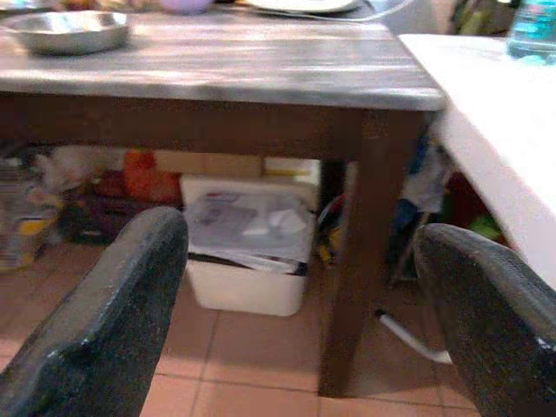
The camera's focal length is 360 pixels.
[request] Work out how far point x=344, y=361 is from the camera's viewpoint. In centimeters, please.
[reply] Roughly 70.5 centimeters.
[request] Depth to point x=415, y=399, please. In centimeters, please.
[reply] About 80.1 centimeters from the camera.
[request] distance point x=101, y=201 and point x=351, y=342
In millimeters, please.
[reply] My estimate is 854 millimeters.
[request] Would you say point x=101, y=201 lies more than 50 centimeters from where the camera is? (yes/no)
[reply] yes
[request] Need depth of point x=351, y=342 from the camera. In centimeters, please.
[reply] Looks like 65.5 centimeters.
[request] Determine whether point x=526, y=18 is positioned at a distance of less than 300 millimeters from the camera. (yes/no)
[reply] no
